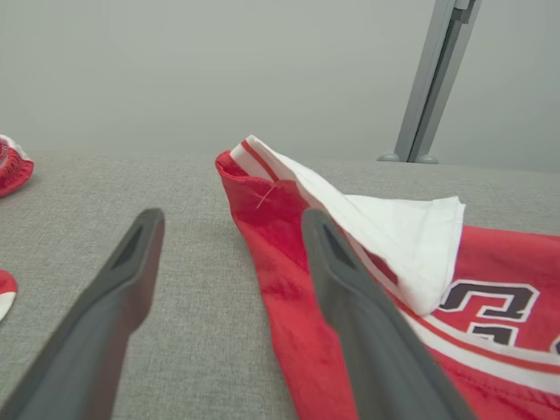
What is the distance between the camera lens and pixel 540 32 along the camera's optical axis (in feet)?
1.866

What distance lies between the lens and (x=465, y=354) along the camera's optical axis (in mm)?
163

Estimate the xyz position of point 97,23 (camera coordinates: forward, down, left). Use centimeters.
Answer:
(54.9, -30.6, 29.7)

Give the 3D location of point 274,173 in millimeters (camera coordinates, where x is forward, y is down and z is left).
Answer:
(206, -20, 3)

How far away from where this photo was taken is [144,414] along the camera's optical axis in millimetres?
154

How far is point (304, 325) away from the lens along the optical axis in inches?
6.94

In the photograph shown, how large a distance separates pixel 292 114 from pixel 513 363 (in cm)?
54.4

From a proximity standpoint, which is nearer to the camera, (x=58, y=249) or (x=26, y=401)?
(x=26, y=401)

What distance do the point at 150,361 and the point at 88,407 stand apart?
126 mm

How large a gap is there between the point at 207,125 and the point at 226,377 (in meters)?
0.546

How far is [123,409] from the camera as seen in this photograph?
6.12 inches

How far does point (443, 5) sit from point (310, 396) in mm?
598

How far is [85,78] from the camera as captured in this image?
0.600 metres

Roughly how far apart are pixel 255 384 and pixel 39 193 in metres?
0.247

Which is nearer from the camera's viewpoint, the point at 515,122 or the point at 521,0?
the point at 521,0

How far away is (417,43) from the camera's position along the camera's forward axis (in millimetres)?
577

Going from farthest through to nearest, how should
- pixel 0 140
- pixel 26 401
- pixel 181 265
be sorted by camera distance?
pixel 0 140 → pixel 181 265 → pixel 26 401

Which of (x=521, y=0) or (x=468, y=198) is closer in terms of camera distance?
(x=468, y=198)

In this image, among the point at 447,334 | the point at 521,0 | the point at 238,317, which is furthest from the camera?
the point at 521,0

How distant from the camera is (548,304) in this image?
0.196m

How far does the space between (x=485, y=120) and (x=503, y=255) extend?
1.750ft

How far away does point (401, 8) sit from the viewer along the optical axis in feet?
1.797

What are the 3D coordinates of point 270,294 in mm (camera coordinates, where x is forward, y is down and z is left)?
(204, 47, 6)
